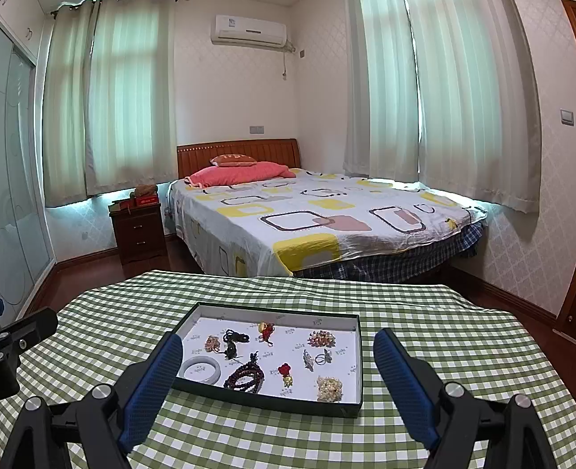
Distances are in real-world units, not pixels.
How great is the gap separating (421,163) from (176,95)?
7.597 feet

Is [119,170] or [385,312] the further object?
[119,170]

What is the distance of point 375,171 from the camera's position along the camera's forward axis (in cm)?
205.7

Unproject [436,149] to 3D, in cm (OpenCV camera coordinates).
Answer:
(99.0, -58.7, 156.8)

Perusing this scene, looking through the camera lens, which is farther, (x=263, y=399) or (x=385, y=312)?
(x=385, y=312)

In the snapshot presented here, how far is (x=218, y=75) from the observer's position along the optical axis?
2499 millimetres

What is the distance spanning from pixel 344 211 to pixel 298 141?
2199 mm

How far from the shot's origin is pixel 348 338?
46.5cm

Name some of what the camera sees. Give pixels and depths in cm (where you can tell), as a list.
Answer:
- pinkish bead bracelet (322, 338)
- shallow dark-rimmed tray (268, 404): 31.1 cm
- pale bangle (200, 368)
- red-strung gold charm (266, 330): 49.1 cm
- black cord pendant (232, 339)

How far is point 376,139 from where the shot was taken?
1.973 meters

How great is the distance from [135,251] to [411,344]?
2295 millimetres

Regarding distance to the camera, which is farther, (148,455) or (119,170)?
(119,170)

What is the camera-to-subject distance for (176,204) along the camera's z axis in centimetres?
205.5

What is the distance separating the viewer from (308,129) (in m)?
2.905

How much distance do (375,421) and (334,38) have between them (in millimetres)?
2949

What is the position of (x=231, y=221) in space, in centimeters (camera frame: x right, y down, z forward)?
(-20.7, -4.8, 99.3)

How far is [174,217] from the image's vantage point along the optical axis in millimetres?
2137

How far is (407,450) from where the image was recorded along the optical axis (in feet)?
0.769
